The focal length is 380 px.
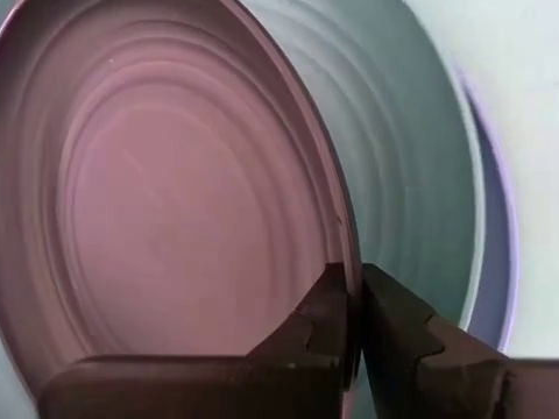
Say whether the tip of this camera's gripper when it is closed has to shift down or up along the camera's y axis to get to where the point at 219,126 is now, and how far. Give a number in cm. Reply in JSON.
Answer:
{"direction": "up", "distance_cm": 4.8}

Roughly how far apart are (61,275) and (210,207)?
0.080 meters

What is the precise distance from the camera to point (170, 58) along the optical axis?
13.0cm

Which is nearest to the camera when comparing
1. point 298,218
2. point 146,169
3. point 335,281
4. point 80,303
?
point 335,281

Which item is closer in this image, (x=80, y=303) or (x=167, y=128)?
(x=167, y=128)

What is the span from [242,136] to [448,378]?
0.318 feet

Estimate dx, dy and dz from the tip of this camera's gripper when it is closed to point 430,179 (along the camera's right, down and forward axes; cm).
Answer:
(3.9, -3.2, 3.7)

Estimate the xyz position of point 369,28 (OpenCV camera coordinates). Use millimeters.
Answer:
(38, -77, 157)

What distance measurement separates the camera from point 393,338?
0.067 metres

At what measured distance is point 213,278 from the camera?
133 millimetres

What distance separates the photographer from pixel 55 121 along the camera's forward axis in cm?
15.9

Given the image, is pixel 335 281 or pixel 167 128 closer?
pixel 335 281

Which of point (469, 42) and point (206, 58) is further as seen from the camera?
point (469, 42)

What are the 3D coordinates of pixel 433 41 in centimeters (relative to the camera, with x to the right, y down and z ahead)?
(6.3, -6.9, 14.8)

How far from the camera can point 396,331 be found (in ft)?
0.216

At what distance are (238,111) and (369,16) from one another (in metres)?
0.079

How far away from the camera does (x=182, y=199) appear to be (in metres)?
0.136

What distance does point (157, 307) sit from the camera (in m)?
0.144

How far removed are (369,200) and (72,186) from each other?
0.121 m

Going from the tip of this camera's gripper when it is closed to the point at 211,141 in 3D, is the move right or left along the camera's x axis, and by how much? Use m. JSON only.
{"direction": "left", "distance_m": 0.043}

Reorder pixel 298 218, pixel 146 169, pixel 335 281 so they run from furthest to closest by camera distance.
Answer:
1. pixel 146 169
2. pixel 298 218
3. pixel 335 281

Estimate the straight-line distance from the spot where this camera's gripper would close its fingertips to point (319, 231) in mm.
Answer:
18

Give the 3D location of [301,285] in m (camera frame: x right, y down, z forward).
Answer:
(0.007, 0.024, 0.120)

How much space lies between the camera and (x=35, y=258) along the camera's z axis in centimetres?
16.9

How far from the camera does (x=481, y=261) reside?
137 millimetres

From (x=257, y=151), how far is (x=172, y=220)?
0.041 m

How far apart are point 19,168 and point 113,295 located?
0.224 ft
